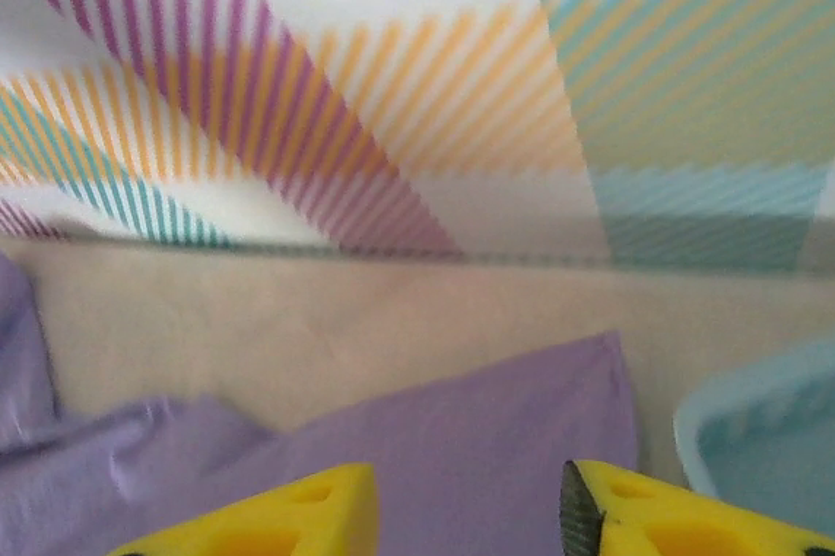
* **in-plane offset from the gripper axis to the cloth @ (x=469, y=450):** right: 0.2 centimetres, down: 13.3 centimetres
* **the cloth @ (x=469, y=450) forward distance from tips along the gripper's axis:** 15.2 centimetres
